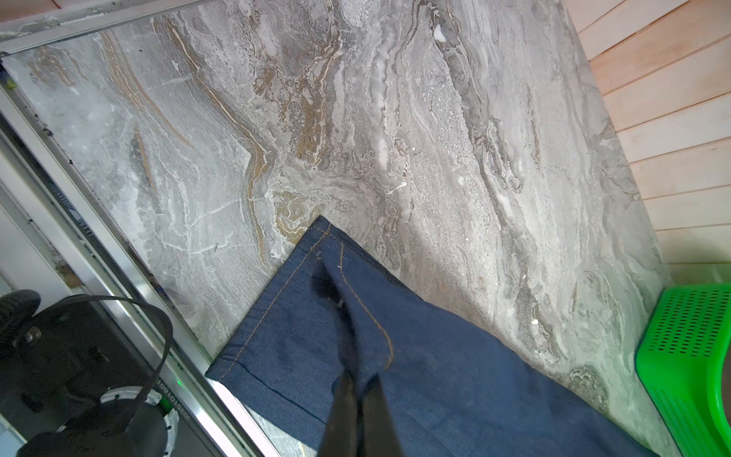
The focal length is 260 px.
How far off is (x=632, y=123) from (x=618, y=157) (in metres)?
0.064

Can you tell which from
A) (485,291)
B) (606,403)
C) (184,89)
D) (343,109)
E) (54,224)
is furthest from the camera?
(606,403)

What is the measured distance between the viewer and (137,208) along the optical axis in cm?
20.5

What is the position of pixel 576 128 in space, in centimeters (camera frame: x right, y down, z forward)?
(36.7, -16.8, 42.8)

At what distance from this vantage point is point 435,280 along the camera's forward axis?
0.304 m

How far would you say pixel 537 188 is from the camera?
1.252 feet

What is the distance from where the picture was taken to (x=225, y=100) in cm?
23.3

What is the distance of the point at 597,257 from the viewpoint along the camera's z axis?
425mm

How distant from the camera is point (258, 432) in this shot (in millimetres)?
225

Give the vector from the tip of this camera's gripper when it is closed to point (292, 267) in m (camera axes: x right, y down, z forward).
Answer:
(-0.060, -0.023, 0.147)

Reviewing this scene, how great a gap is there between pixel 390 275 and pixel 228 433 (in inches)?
7.80

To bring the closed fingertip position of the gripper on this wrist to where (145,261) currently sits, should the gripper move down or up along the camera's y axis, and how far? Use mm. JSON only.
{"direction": "up", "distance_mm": 32}

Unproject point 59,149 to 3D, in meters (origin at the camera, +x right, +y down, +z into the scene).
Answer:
(-0.222, -0.061, 0.191)

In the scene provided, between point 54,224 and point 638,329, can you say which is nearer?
point 54,224

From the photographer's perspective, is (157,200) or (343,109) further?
(343,109)

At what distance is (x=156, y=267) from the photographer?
0.678ft

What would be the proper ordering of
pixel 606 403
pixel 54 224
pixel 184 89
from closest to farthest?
pixel 54 224 < pixel 184 89 < pixel 606 403

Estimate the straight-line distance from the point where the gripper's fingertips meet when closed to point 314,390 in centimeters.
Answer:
16.7

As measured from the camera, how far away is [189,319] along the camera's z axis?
0.213m

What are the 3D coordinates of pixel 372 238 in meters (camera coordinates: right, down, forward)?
(0.016, 0.002, 0.277)

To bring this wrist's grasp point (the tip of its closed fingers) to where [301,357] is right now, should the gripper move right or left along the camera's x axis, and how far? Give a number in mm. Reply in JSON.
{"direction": "left", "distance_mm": 50}

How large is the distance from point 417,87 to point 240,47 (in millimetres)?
197

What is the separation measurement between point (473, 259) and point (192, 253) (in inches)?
12.08

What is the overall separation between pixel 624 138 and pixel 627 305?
0.293 meters

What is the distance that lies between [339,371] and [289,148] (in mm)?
206

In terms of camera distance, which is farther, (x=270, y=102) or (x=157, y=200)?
(x=270, y=102)

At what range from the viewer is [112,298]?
0.198 metres
